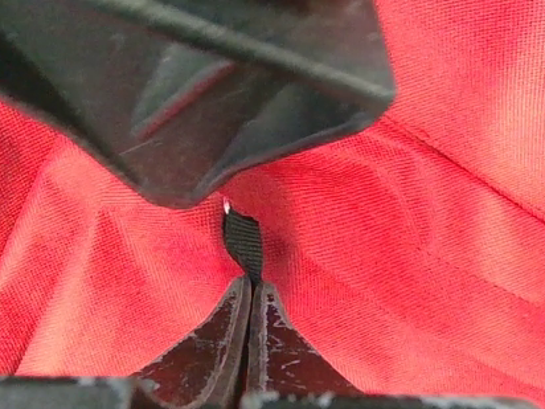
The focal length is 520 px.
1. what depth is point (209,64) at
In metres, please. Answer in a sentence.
The camera sees point (209,64) at a depth of 0.072 m.
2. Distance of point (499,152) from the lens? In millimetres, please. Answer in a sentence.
The estimated depth of point (499,152) from the camera is 185 mm.
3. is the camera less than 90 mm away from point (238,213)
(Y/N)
N
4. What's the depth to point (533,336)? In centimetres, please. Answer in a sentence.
From where the picture was taken, point (533,336) is about 18.9 cm away.
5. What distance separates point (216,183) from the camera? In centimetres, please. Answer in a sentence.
The camera sees point (216,183) at a depth of 11.5 cm.
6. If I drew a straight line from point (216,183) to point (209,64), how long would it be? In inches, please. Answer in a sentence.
A straight line from point (216,183) to point (209,64) would be 1.8 in long.
